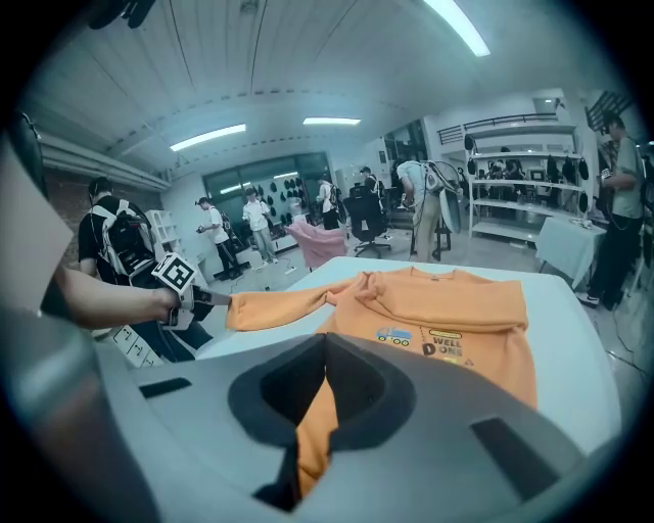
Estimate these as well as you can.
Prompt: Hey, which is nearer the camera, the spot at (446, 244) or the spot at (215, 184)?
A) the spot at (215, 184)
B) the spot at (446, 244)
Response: B)

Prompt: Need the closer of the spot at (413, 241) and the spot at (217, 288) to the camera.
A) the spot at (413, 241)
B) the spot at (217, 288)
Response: A)

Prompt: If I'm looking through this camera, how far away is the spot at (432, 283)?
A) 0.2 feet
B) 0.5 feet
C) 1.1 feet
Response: C)

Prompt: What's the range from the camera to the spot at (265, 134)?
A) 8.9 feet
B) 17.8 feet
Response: A)

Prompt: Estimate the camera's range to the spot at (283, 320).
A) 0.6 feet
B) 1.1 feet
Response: B)

